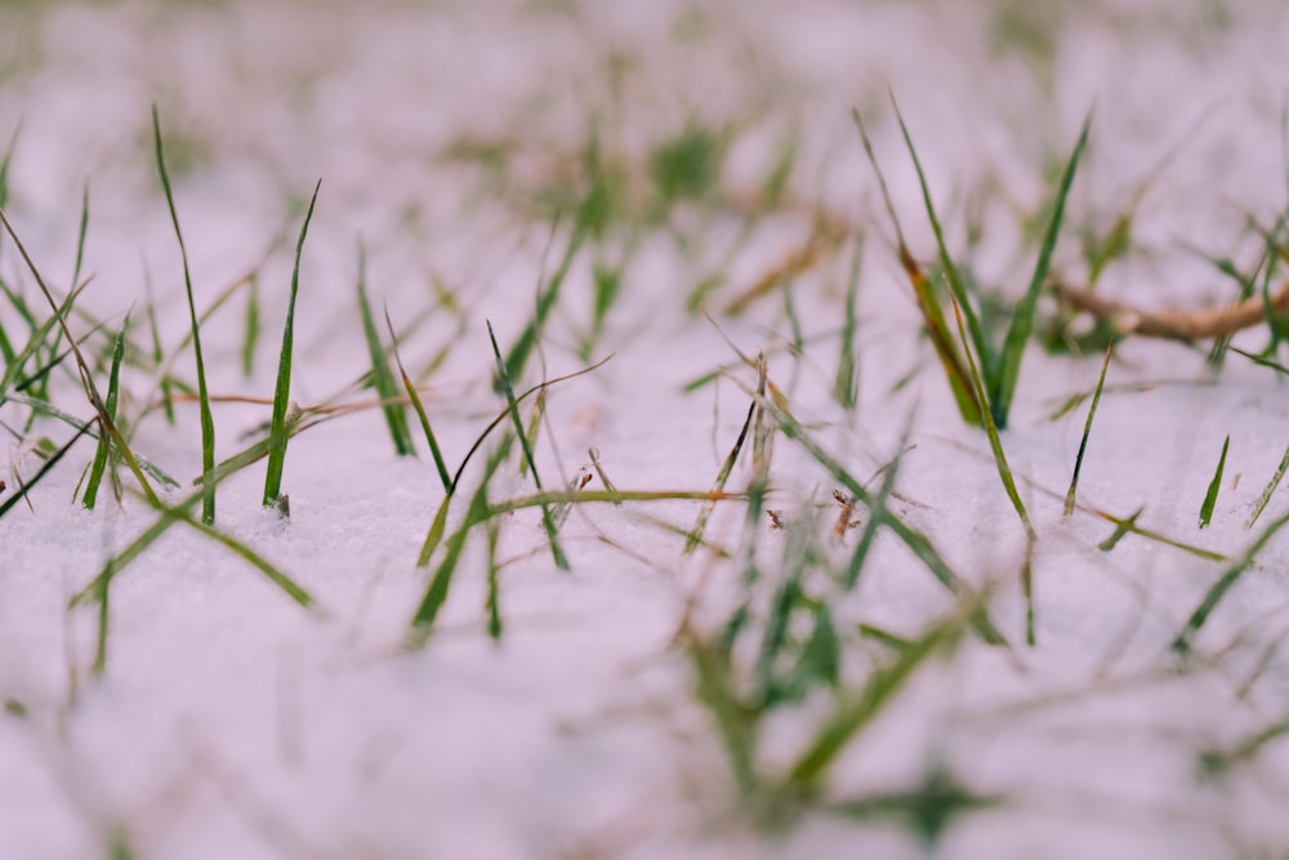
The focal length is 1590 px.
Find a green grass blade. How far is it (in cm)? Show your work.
Location: (195, 333)
Edge pixels: (156, 108), (214, 518)
Apparent size = √((214 - 156)² + (518 - 108)²) = 414 px
True size ≈ 6.0 cm
Depth = focal length × true size / apparent size = 1590 × 6.0 / 414 = 23.0 cm
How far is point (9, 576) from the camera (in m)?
0.211
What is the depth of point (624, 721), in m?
0.178
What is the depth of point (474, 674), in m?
0.188
